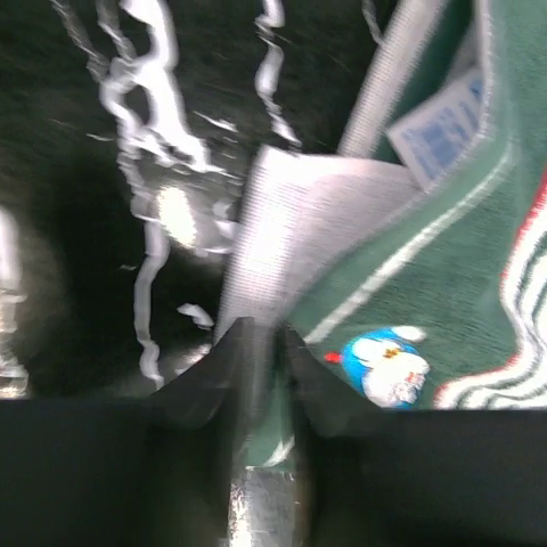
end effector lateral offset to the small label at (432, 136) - right by 6.0 centimetres
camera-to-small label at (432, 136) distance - 16.0 centimetres
